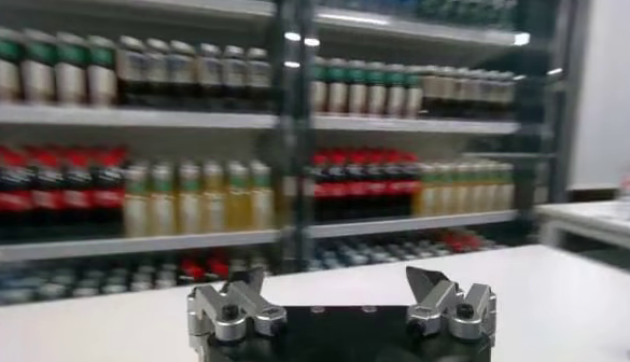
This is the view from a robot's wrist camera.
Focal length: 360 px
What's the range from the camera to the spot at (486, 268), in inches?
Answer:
The spot at (486, 268) sits about 26.9 inches away.
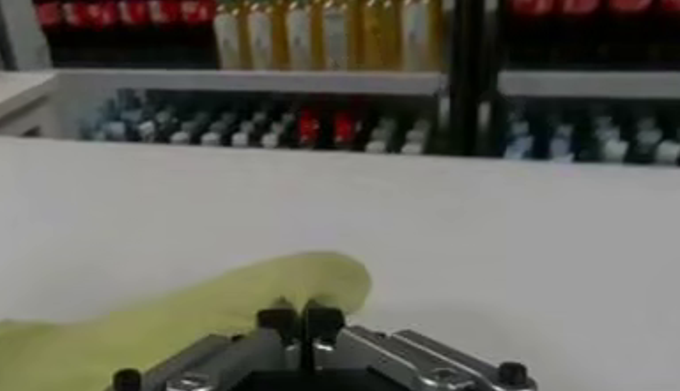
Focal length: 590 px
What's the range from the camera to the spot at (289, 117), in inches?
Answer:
The spot at (289, 117) sits about 51.4 inches away.
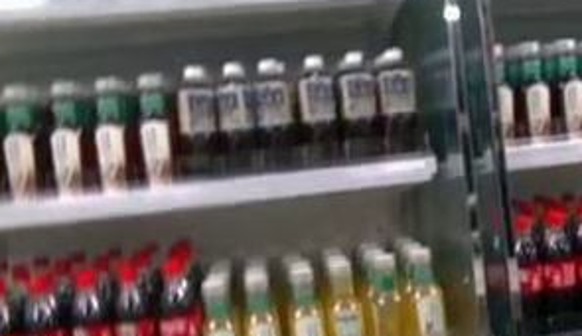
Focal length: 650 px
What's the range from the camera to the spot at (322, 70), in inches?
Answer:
The spot at (322, 70) sits about 45.5 inches away.
